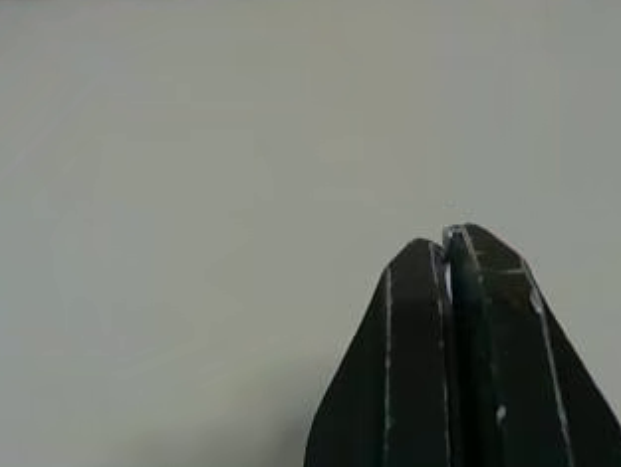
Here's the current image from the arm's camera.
Need depth of the point at <340, 70> from the camera. Answer: 7.9 inches
Need depth of the point at <574, 16> from the camera. Answer: 7.2 inches
Need depth of the point at <181, 384> from the camera. Answer: 7.5 inches
Need depth of the point at <340, 462> from the camera. Answer: 2.8 inches
Need depth of the point at <92, 428> from the camera. Answer: 7.7 inches
Need depth of the point at <197, 342> from the camera. Answer: 7.6 inches
How far is the point at <393, 195> from where the picture was taken? Answer: 7.4 inches
